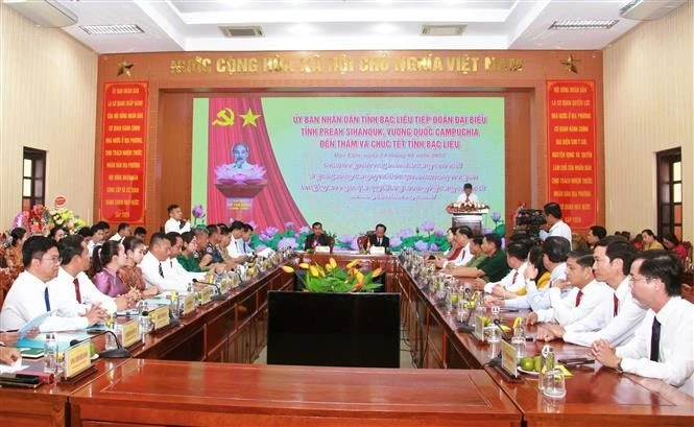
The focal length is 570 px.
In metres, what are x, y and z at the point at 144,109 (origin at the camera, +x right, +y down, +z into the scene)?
(-2.79, -1.44, 7.81)

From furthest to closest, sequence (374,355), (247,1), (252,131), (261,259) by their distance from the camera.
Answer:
(252,131) > (247,1) > (261,259) > (374,355)

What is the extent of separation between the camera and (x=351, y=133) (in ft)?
26.5

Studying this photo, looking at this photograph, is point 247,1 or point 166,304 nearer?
point 166,304

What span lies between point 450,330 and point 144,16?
18.1ft

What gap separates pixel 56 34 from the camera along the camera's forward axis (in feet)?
22.5

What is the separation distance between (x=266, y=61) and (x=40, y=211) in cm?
350

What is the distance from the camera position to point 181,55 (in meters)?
7.79

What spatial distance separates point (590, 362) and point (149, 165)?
23.1 ft

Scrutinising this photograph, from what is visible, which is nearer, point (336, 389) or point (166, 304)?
point (336, 389)

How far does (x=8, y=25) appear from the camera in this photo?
589 centimetres

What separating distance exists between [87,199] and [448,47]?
528 centimetres

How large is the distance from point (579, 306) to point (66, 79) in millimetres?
6783

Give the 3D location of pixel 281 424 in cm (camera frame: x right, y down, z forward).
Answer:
(-15, 47, 127)

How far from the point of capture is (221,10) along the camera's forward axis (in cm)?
708

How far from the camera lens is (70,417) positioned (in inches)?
52.8

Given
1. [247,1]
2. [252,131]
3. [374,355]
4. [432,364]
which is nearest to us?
[374,355]

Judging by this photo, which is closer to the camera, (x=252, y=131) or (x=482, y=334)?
(x=482, y=334)

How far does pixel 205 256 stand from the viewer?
517 cm

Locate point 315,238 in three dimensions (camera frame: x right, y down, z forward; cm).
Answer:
(-41, 32, 734)

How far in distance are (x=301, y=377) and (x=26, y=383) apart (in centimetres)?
67

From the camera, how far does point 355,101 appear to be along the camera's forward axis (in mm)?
8078

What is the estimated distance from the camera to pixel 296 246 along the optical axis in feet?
26.2
